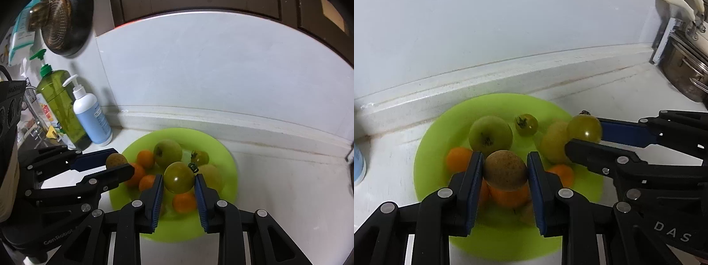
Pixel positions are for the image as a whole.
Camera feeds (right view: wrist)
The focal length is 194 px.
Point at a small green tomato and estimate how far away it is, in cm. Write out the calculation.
Position in the image: (526, 124)
Edges: (515, 125), (538, 125)
Apparent size = 538 − 515 = 23 px
Physical size ≈ 3.0 cm
Depth = focal length × physical size ÷ apparent size = 194 × 3.0 ÷ 23 = 25.3 cm
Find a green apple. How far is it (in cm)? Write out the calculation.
Position in the image: (490, 131)
Edges: (468, 141), (510, 128)
Apparent size = √((510 − 468)² + (141 − 128)²) = 44 px
Physical size ≈ 4.8 cm
Depth = focal length × physical size ÷ apparent size = 194 × 4.8 ÷ 44 = 21.2 cm
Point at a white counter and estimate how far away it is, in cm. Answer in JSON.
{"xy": [617, 95], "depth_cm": 33.8}
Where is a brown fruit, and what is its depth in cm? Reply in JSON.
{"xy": [504, 170], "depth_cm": 10.5}
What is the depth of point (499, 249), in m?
0.144
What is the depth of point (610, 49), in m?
0.359
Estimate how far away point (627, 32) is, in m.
0.351
